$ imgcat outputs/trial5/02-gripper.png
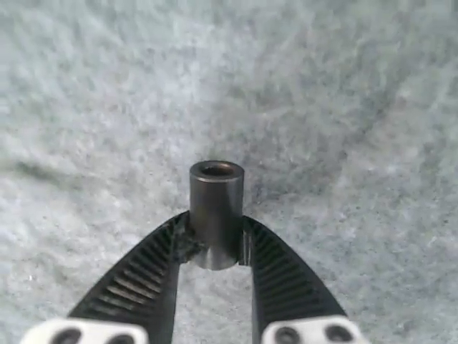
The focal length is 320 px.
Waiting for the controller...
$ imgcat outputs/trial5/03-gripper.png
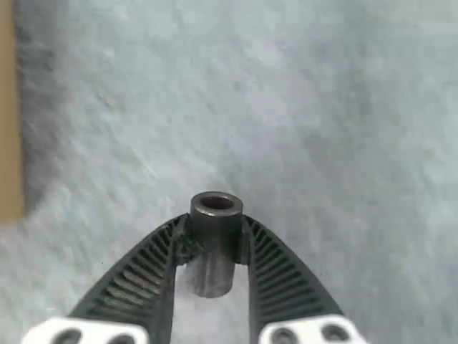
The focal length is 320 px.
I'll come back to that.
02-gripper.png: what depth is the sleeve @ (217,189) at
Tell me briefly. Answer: Around 105 mm.
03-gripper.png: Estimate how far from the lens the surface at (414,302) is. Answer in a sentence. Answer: The surface at (414,302) sits about 171 mm away.
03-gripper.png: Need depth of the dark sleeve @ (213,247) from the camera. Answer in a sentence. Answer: I'd say 114 mm.
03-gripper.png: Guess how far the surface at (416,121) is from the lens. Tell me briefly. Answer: Looks like 195 mm.
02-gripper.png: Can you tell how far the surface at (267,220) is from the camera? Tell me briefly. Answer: Somewhere near 140 mm.
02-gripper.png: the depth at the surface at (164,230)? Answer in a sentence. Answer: I'd estimate 112 mm.
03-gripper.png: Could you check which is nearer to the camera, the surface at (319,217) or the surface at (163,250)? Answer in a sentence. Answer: That would be the surface at (163,250).
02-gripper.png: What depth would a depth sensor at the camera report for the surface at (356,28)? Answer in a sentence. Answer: I'd estimate 106 mm.
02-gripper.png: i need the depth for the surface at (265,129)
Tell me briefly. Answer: Approximately 122 mm.
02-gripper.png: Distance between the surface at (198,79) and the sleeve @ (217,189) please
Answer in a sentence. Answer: I'd say 40 mm.
